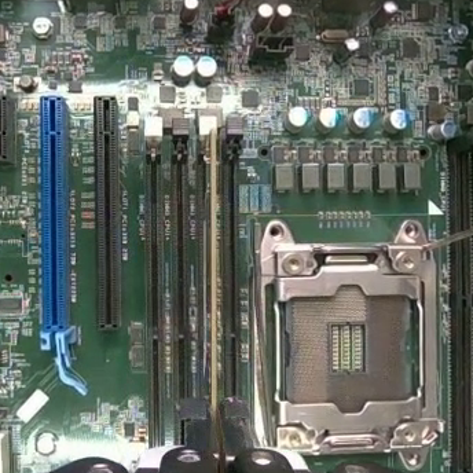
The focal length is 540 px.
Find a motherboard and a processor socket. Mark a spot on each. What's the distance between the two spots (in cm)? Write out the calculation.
Motherboard: pixel (17, 80), depth ≈ 21.5 cm
Processor socket: pixel (345, 340), depth ≈ 21.9 cm
Difference in the image plane ≈ 16.8 cm
Depth difference = 21.9 - 21.5 = 0.4 cm
Straight-line distance = √(difference in the image plane² + depth difference²) = √(16.8² + 0.4²) = 16.8 cm
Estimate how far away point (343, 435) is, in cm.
21.6
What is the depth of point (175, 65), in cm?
21.1
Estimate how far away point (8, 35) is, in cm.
21.5
